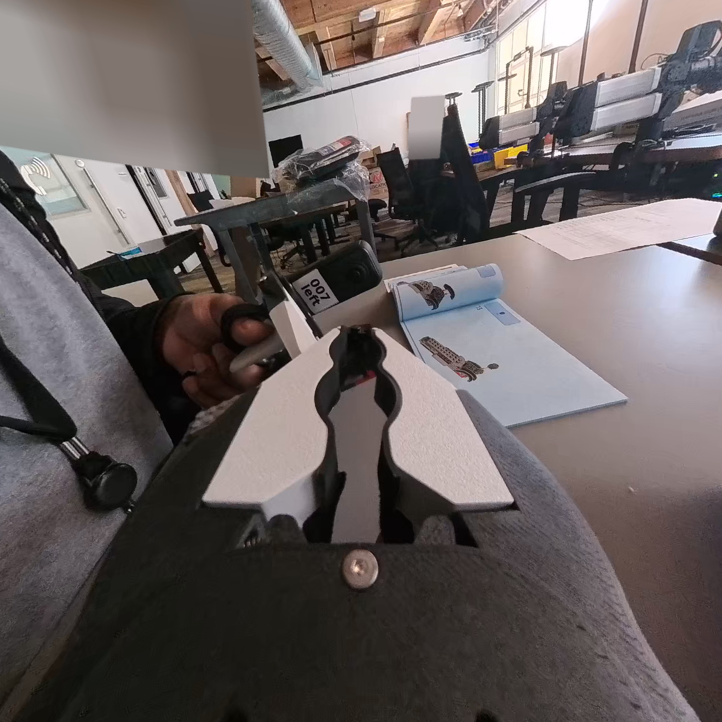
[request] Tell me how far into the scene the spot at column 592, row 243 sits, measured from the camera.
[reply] about 18.3 in
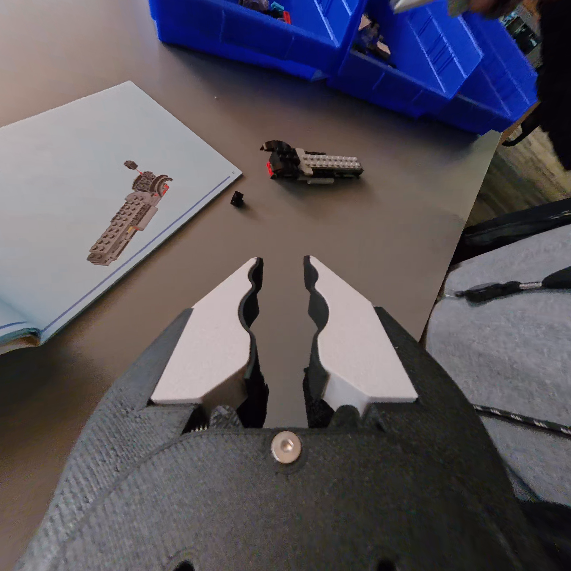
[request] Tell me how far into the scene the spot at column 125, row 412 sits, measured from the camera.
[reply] about 2.4 in
